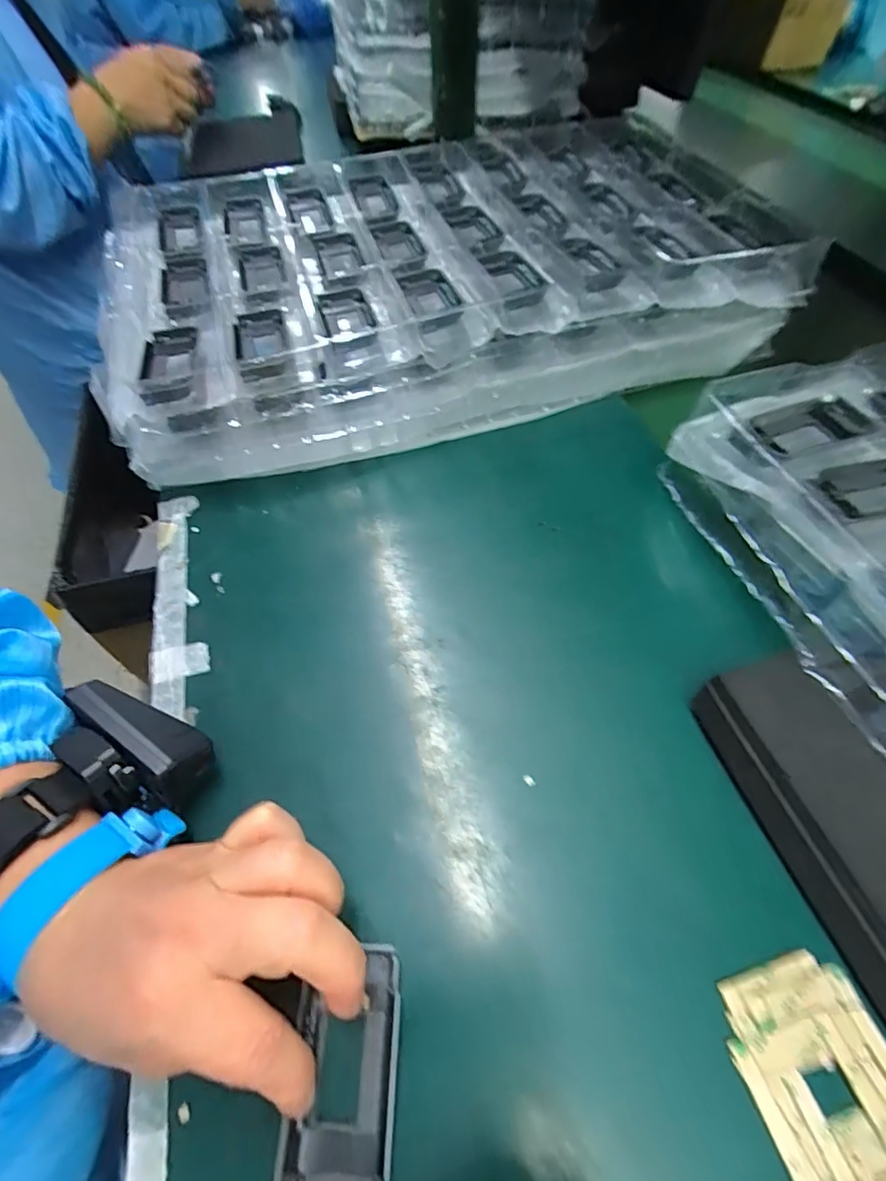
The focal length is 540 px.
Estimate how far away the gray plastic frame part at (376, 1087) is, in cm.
19.9
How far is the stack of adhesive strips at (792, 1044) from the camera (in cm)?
18.9
